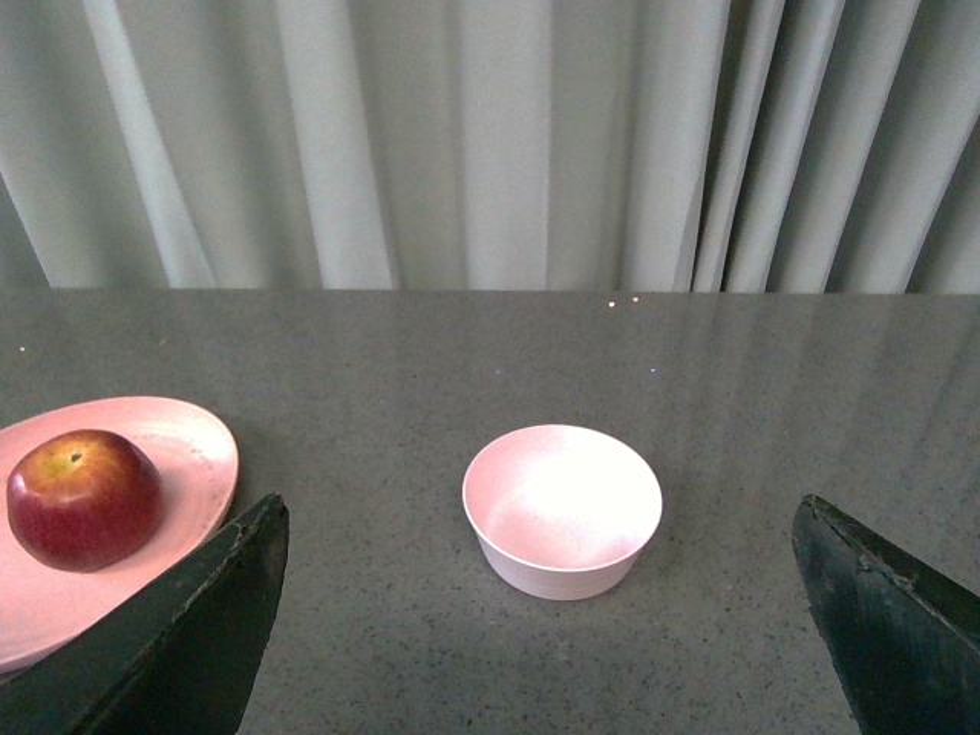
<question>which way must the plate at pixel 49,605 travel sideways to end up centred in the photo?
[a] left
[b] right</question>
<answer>[b] right</answer>
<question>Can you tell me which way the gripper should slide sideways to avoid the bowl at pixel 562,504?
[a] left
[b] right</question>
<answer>[a] left</answer>
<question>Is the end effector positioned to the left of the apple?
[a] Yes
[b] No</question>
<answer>[b] No</answer>
